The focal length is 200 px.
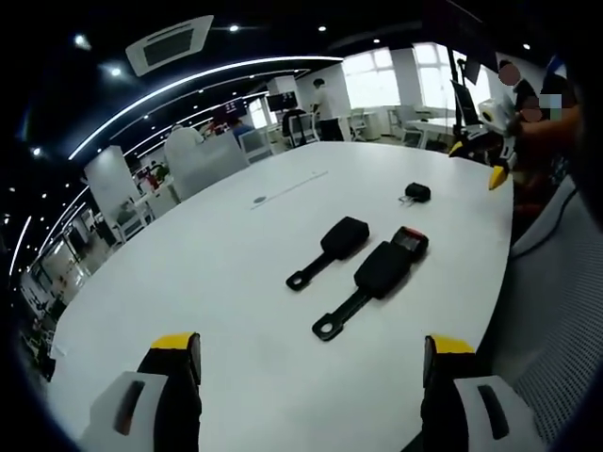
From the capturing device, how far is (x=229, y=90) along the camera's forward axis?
445.7cm

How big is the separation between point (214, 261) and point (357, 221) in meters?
0.29

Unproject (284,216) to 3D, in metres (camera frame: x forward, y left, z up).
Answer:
(0.461, 0.064, 0.057)

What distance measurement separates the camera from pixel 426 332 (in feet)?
0.59

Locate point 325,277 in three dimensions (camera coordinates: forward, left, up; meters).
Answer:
(0.287, -0.021, -0.053)

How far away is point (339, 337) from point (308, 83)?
6.71 metres

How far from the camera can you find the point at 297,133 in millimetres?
2601

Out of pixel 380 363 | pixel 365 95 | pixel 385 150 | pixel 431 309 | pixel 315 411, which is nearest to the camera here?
pixel 315 411

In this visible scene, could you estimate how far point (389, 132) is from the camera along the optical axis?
12.088 feet

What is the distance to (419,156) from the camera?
24.22 inches

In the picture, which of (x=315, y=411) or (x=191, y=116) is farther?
(x=191, y=116)

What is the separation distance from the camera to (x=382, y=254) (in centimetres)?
25.2

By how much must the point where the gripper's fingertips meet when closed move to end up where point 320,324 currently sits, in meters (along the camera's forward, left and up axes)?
(0.108, -0.008, -0.041)

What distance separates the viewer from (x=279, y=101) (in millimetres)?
2695

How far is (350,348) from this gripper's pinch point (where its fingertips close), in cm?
10.6

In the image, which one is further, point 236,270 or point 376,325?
point 236,270

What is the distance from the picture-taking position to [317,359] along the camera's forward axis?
0.632 feet

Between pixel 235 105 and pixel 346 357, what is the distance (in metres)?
3.66

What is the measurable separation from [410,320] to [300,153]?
3.197ft

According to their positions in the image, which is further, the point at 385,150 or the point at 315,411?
the point at 385,150

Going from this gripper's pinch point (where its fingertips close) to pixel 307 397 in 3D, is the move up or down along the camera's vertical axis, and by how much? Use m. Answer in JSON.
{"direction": "down", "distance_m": 0.101}

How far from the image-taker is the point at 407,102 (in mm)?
3133

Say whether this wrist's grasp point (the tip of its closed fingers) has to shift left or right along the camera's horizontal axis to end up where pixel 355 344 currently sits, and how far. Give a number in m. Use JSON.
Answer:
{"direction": "right", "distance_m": 0.046}

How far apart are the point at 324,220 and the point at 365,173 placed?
0.866 feet

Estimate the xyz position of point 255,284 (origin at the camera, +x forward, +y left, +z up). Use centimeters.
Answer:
(30.5, 8.8, -7.0)

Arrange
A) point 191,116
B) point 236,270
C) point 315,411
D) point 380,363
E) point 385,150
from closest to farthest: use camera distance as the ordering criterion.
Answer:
1. point 315,411
2. point 380,363
3. point 236,270
4. point 385,150
5. point 191,116

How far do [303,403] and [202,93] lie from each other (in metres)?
6.39
